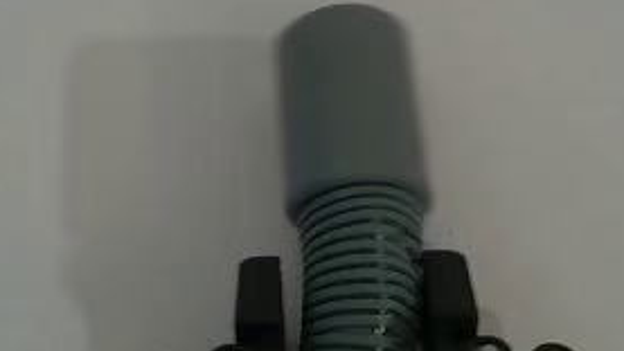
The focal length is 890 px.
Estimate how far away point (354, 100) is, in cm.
17.1
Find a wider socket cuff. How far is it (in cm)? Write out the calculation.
Location: (357, 113)
Edges: (280, 113), (417, 102)
Size in the image = √((417 − 280)² + (113 − 102)²) = 137 px
True size ≈ 2.7 cm
Distance = focal length × true size ÷ size in the image = 890 × 2.7 ÷ 137 = 17.5 cm
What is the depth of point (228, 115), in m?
0.17
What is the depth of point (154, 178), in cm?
16.7
